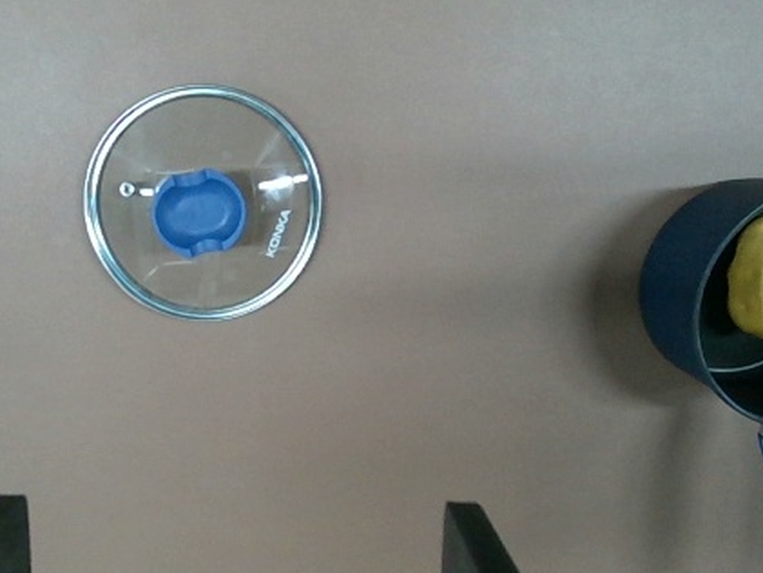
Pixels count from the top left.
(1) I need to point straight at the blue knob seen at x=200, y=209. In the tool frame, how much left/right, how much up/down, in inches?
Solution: Left 1.7 inches and up 3.1 inches
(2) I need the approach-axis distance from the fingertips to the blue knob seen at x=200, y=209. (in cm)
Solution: 30.4 centimeters
